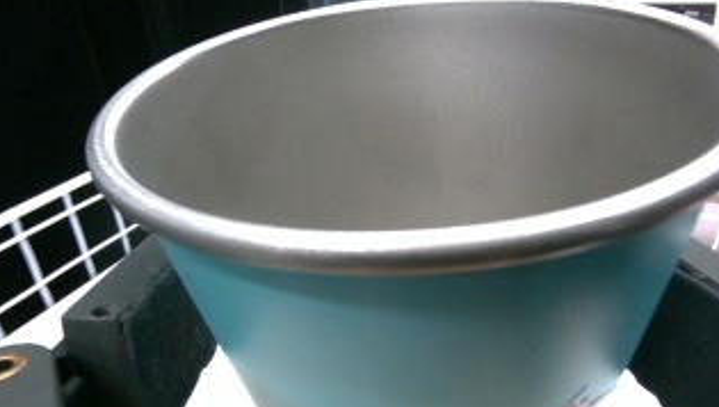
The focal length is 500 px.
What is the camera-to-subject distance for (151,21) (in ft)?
4.275

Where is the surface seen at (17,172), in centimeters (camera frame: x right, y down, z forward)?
(-70.7, -6.3, 102.9)

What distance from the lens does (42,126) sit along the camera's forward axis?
107.9 centimetres

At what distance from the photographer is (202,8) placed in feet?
4.284

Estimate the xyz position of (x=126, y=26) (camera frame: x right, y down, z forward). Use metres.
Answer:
(-0.593, -0.451, 1.277)

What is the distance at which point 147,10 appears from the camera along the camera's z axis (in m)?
1.293

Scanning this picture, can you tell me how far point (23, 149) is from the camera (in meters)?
1.042

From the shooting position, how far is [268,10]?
124.2 cm

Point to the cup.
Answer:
[423, 202]

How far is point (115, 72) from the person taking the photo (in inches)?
49.82

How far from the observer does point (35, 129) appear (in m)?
1.063
